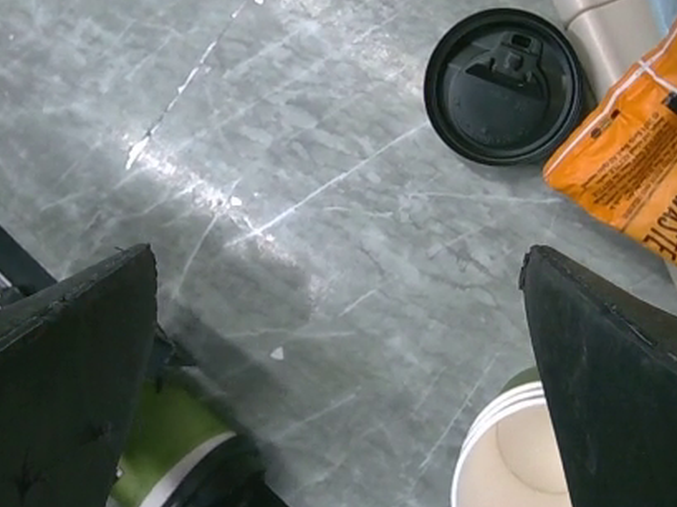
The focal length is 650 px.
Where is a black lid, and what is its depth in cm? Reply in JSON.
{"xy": [504, 77], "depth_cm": 39.3}
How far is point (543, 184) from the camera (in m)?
0.404
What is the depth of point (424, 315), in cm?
41.4
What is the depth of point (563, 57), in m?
0.381
